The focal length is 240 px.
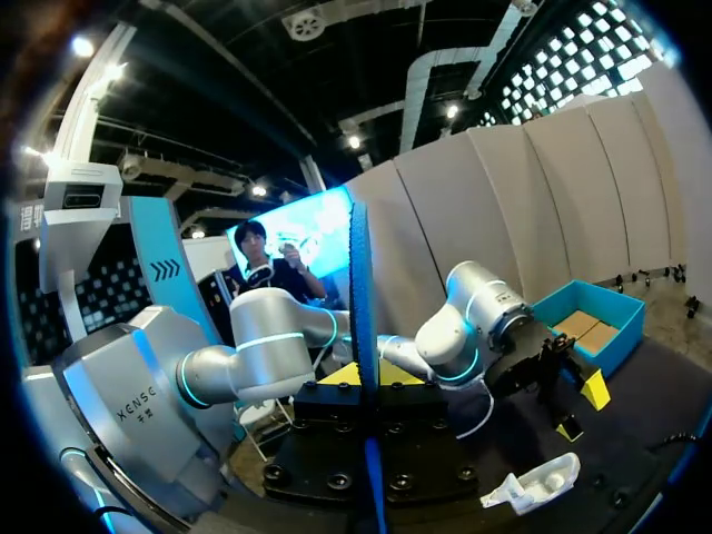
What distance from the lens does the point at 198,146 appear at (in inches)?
129.77

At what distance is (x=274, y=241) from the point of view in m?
1.691

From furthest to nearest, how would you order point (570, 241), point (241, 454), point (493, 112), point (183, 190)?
point (493, 112)
point (183, 190)
point (570, 241)
point (241, 454)

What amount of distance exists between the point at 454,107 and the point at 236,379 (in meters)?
6.595

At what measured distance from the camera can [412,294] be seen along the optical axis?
80.97 inches

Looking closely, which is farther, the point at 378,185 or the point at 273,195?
the point at 273,195

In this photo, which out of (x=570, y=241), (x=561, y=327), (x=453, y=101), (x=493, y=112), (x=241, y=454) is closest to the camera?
(x=561, y=327)

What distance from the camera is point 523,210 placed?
1655 millimetres

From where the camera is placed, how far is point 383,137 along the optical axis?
5.530 meters

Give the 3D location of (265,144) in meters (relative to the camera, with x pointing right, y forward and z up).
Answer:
(-2.487, 4.454, 3.024)

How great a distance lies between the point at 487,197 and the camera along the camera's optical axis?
5.375ft

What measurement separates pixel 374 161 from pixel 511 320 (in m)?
6.436

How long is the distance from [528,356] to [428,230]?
172.8 centimetres

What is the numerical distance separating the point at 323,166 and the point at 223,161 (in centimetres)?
263.2

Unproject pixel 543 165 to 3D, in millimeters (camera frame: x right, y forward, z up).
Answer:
(1659, 1636, 1050)

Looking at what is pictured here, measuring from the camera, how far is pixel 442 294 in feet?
6.469

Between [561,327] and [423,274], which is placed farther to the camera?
[423,274]

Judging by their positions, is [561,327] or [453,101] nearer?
[561,327]

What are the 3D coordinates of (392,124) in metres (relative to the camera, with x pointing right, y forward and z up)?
(0.520, 5.142, 3.855)

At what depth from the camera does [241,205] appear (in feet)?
17.412

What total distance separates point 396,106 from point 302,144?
246.5 centimetres

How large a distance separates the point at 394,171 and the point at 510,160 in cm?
103.7

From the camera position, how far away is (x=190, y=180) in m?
3.801
